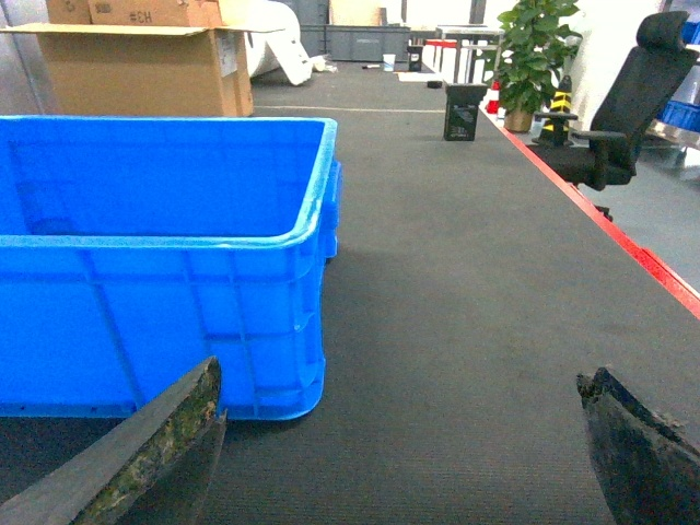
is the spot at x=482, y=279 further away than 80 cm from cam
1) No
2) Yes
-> 1
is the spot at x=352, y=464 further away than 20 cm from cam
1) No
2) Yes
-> 2
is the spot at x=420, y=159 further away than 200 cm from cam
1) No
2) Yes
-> 1
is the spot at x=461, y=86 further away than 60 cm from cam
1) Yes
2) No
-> 1
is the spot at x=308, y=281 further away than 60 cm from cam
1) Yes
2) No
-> 2
